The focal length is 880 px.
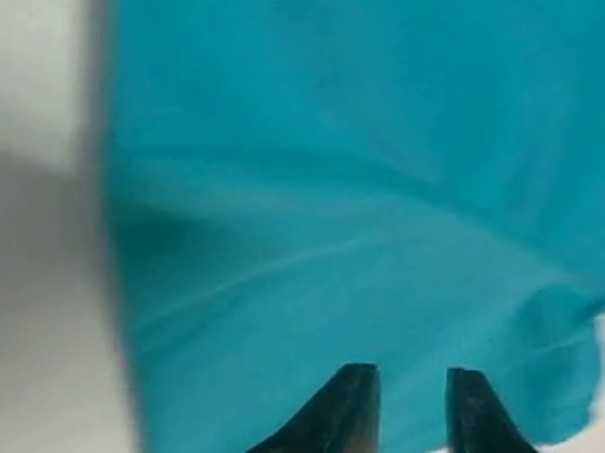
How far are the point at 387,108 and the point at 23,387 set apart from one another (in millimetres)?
103

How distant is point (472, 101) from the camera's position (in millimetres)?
207

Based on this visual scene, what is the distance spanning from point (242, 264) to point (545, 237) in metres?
0.091

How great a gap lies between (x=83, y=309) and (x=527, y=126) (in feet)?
0.375

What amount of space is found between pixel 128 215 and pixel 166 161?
0.047 ft

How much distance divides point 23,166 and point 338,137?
6.5 cm

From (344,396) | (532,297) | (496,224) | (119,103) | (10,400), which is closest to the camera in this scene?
(344,396)

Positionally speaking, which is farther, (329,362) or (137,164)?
(329,362)

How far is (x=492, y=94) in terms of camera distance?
20.9 cm

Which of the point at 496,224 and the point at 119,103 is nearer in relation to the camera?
the point at 119,103

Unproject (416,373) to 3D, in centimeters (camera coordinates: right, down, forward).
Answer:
(3.4, 4.4, 25.7)

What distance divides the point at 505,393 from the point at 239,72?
150 mm

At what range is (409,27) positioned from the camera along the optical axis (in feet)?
0.624

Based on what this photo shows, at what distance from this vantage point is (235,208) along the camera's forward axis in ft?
0.652

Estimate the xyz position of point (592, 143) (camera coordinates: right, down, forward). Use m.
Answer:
(0.078, -0.023, 0.230)

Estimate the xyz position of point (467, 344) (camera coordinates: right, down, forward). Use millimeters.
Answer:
(50, 36, 260)

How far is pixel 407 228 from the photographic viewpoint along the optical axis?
22.3cm

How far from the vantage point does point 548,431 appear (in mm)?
294

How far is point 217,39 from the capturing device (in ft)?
0.576

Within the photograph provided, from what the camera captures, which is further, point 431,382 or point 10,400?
point 431,382

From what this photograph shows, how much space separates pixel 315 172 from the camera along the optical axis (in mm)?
202

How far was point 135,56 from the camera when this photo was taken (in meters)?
0.172

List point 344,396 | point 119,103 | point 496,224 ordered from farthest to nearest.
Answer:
point 496,224 → point 119,103 → point 344,396
